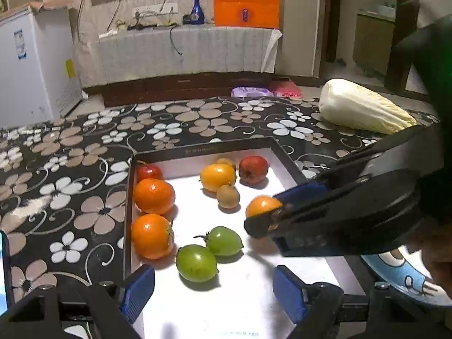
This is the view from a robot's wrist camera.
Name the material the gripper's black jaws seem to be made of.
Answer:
Plastic, by the look of it.
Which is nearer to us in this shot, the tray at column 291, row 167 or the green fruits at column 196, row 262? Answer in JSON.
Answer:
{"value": "green fruits"}
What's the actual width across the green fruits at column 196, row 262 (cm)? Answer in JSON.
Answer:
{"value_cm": 3.2}
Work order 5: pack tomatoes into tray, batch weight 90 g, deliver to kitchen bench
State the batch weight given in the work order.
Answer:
90 g
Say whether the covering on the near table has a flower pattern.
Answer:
Yes, the table covering has a flower pattern.
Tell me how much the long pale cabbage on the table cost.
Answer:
I can't tell the cabbage's price from the photo.
